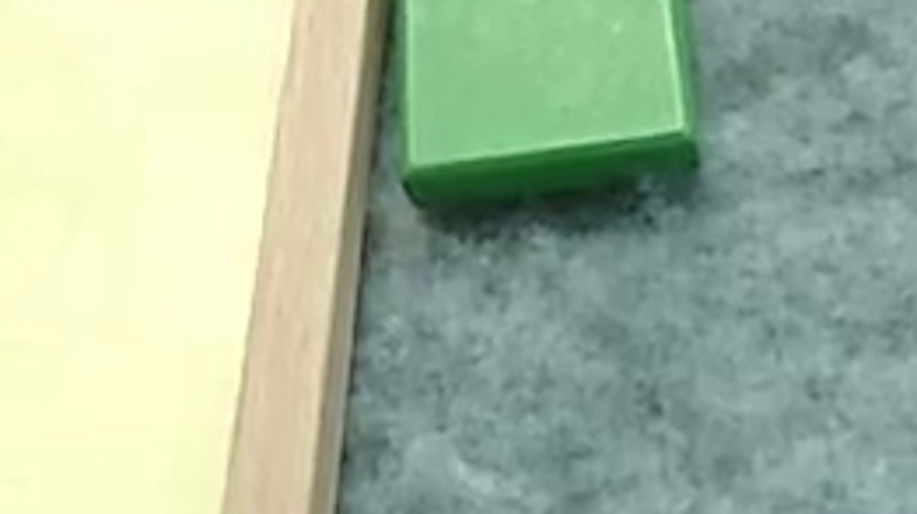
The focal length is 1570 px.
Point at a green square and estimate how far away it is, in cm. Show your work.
Location: (544, 33)
Edges: (403, 77), (691, 36)
Size in the image = sqrt((691 - 403)^2 + (77 - 36)^2) = 291 px
Actual size: about 3.4 cm
Distance = focal length * actual size / size in the image = 1570 * 3.4 / 291 = 18.3 cm
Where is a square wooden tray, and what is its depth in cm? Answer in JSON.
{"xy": [71, 68], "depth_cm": 20.8}
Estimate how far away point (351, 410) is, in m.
0.18
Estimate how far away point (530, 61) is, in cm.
18.7
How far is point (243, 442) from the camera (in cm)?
17.4
